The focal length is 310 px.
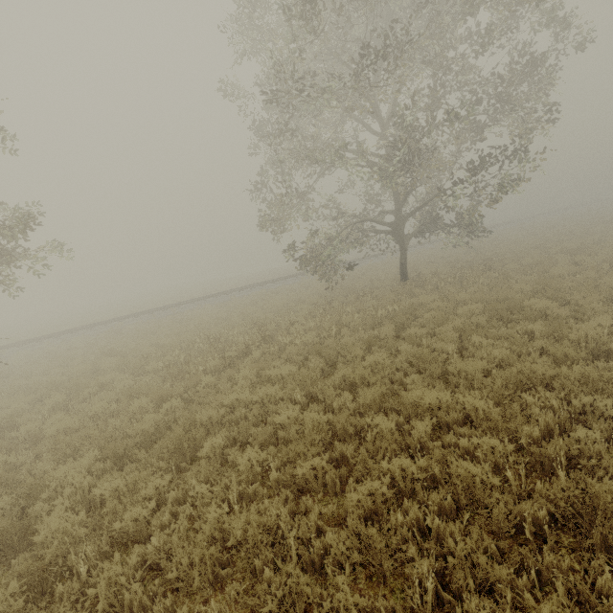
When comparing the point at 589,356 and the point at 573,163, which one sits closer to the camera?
the point at 589,356

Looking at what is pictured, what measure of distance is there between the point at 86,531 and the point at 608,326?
35.7 feet

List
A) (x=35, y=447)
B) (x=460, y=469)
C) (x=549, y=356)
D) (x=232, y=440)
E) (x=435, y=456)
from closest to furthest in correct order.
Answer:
(x=460, y=469) < (x=435, y=456) < (x=232, y=440) < (x=549, y=356) < (x=35, y=447)

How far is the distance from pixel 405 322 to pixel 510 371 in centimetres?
426

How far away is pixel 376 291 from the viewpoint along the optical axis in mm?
15820

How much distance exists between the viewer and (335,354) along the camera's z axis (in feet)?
31.5

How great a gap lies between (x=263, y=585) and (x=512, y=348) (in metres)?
6.97

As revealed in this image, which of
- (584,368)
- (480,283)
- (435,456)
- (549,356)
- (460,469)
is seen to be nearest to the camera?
(460,469)

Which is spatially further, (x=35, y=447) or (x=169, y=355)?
(x=169, y=355)

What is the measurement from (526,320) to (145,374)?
12298 millimetres

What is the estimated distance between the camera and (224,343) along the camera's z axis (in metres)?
12.2

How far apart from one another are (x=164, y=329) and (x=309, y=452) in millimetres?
15367

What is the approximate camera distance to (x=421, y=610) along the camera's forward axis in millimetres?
2893

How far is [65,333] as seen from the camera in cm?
2314

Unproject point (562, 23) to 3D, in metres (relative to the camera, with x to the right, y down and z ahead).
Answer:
(9.90, -10.94, 11.84)

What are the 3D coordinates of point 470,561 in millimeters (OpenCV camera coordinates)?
(1620, 2518, 3023)

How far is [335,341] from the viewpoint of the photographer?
33.3 feet

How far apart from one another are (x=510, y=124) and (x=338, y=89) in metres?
7.55

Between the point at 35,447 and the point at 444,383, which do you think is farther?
the point at 35,447

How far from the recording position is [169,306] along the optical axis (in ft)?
89.2

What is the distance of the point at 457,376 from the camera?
6.41 metres

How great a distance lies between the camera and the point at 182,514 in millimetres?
4215
